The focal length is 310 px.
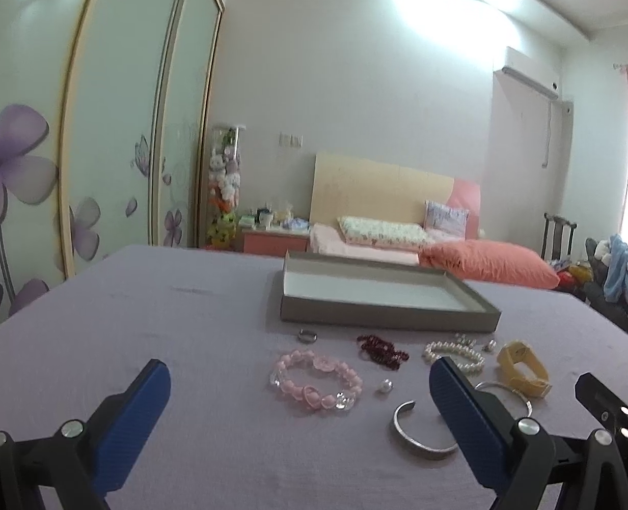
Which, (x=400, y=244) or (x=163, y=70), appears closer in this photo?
(x=163, y=70)

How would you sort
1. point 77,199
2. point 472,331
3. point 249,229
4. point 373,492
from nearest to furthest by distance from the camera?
point 373,492
point 472,331
point 77,199
point 249,229

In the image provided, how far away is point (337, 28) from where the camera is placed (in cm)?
208.9

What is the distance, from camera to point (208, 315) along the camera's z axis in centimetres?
36.9

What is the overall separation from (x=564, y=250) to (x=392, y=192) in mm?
1843

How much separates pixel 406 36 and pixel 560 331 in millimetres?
2666

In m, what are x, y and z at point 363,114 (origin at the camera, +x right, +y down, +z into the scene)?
(0.400, -1.124, 2.311)

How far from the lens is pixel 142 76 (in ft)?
3.67

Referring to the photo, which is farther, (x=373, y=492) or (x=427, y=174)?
(x=427, y=174)

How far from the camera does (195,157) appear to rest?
6.980 feet

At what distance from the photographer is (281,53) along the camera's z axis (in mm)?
2119

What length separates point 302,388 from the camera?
25.4 centimetres

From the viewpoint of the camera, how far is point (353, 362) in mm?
316

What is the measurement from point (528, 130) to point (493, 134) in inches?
20.08

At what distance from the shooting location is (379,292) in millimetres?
521

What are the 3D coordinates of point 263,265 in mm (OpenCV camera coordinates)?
(-94, 20, 578)

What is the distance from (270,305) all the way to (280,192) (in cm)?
208.0

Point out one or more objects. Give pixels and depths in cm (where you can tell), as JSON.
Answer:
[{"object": "grey tray", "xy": [384, 317], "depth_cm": 39.1}, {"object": "pink bead bracelet", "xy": [316, 388]}]
